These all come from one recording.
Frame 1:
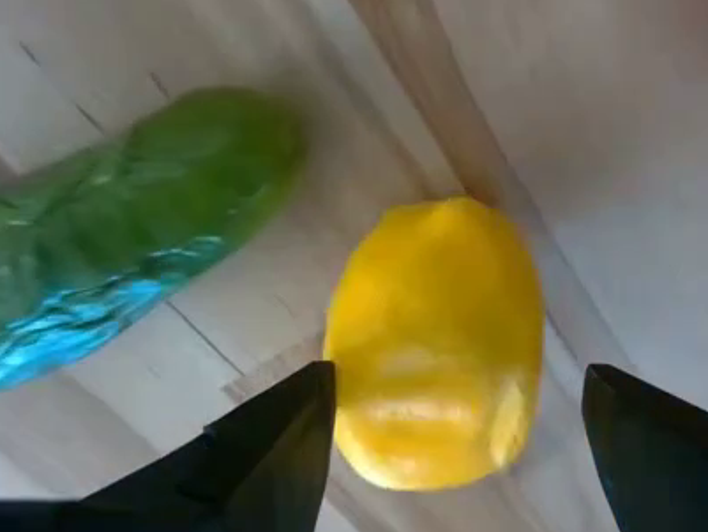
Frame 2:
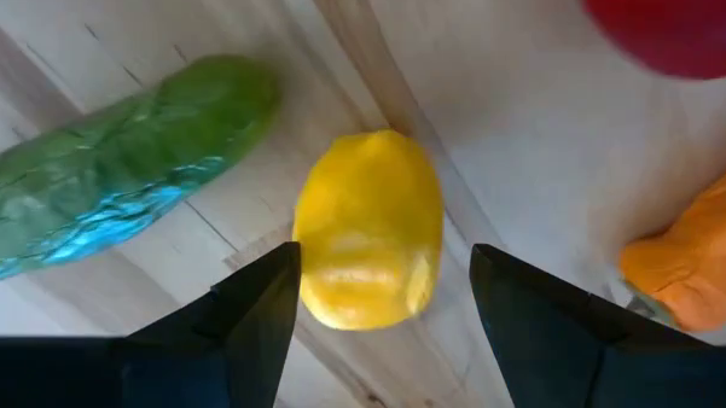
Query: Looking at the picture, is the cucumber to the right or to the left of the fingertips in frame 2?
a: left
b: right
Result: a
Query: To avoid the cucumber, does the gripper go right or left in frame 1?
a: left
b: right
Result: b
